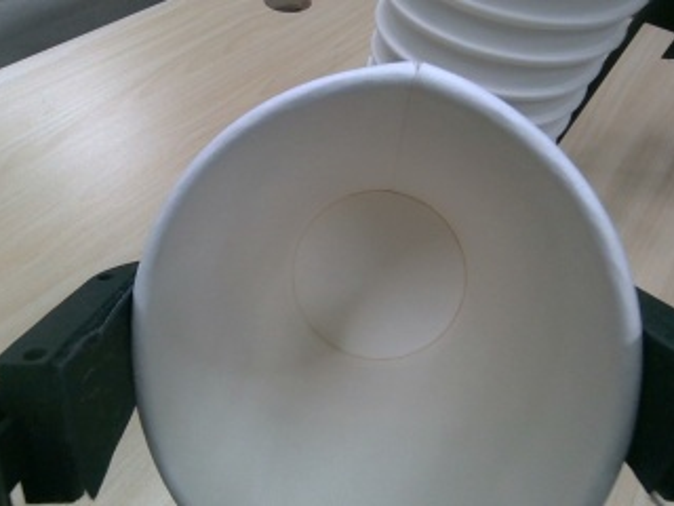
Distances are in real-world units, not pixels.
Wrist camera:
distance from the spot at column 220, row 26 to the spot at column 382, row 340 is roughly forty-one centimetres
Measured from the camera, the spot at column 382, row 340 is twelve centimetres away.
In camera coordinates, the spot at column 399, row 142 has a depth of eight centimetres.
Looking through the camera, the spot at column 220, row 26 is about forty-three centimetres away.
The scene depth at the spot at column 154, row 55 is thirty-nine centimetres.
